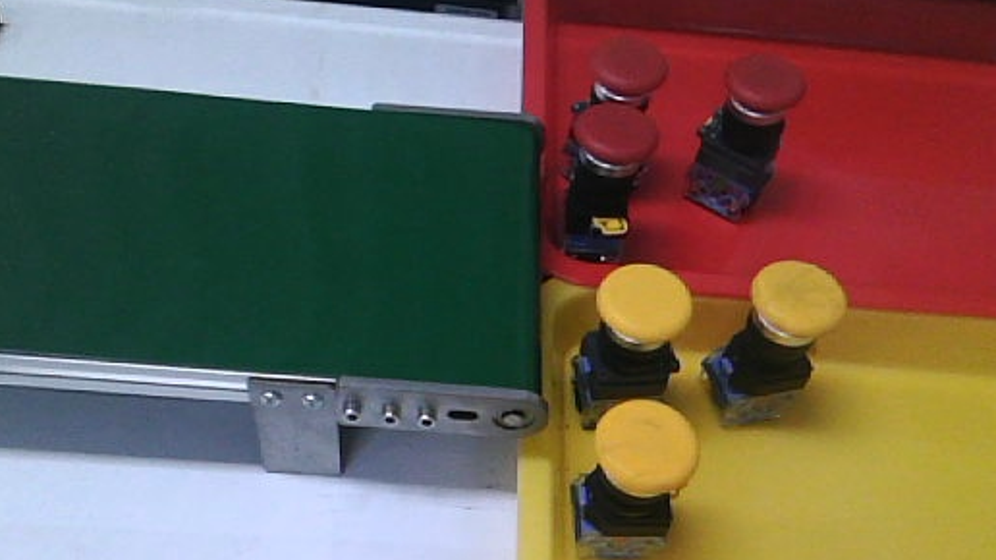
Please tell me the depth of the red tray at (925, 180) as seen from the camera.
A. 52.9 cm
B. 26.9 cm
A
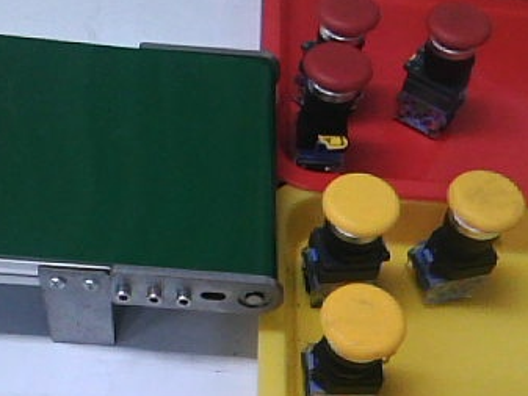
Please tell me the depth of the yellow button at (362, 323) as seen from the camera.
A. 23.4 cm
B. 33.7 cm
B
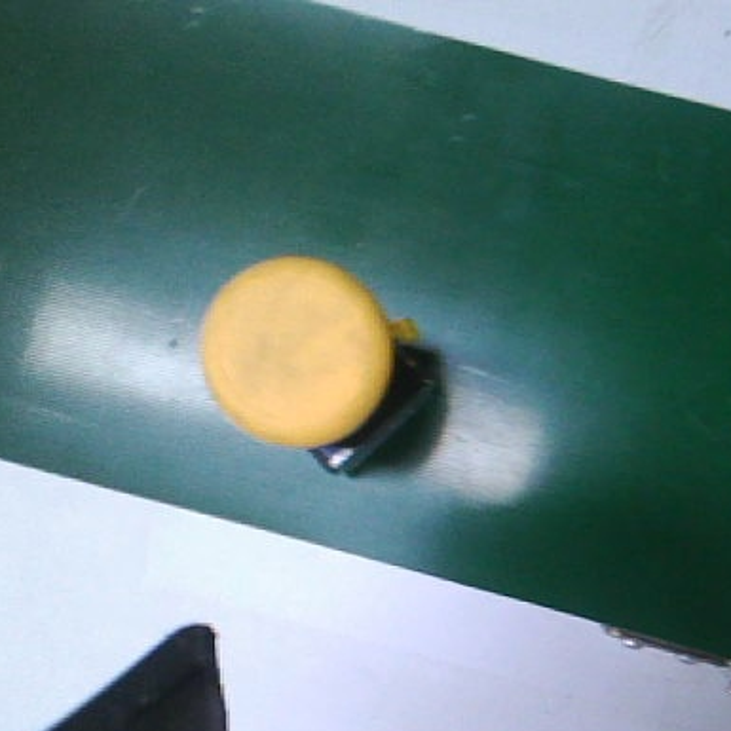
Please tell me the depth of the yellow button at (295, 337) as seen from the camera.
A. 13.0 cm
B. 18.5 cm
B
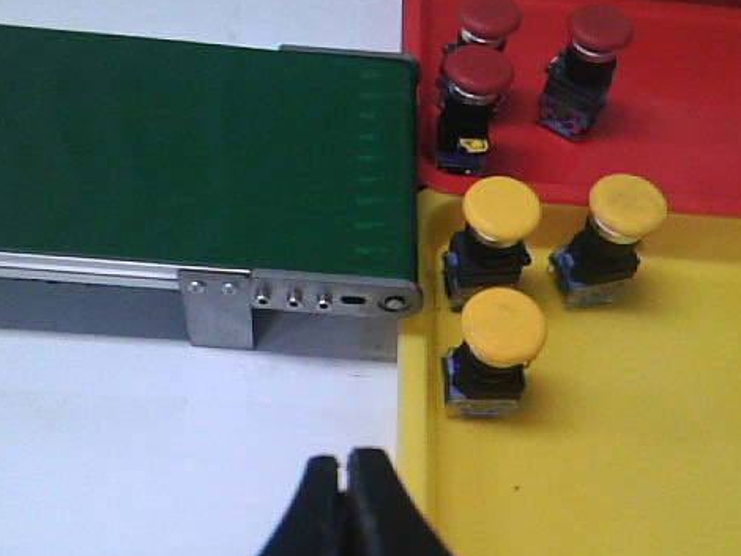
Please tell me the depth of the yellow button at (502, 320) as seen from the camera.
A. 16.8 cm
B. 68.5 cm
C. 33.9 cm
C
